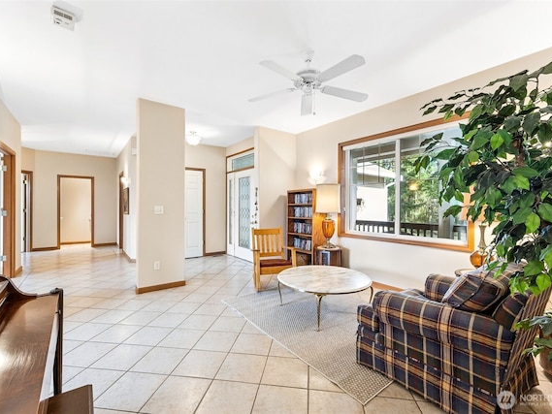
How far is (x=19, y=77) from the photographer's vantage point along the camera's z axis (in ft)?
10.3

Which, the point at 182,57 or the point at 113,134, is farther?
the point at 113,134

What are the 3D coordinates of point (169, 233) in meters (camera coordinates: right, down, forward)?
(-1.54, 0.38, 3.91)

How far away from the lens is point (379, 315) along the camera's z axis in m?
1.85

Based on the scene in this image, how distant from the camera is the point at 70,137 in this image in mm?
5778

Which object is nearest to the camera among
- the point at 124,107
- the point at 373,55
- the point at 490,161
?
the point at 490,161

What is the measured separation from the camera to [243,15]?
2101mm

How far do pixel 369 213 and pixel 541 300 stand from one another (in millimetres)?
2766

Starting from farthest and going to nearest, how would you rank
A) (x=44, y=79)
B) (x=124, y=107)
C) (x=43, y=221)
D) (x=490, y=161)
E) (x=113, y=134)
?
(x=43, y=221) → (x=113, y=134) → (x=124, y=107) → (x=44, y=79) → (x=490, y=161)

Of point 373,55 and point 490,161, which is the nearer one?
point 490,161

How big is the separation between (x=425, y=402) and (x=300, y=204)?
11.3ft

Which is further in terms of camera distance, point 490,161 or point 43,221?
point 43,221

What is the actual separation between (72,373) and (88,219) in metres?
8.21

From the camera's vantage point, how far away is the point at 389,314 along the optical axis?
1784 mm

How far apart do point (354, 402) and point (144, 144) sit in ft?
12.0

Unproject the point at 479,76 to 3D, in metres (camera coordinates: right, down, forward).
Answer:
(2.22, -1.43, 2.96)

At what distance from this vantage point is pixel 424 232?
3607 mm

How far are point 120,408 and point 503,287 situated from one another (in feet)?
7.64

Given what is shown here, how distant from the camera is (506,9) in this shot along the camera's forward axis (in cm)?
205

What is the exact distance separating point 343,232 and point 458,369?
9.94 feet

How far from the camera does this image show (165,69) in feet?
9.57

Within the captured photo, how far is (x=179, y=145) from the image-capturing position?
3966mm

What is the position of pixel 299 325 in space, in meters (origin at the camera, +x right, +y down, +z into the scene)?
(0.24, 1.20, 2.75)
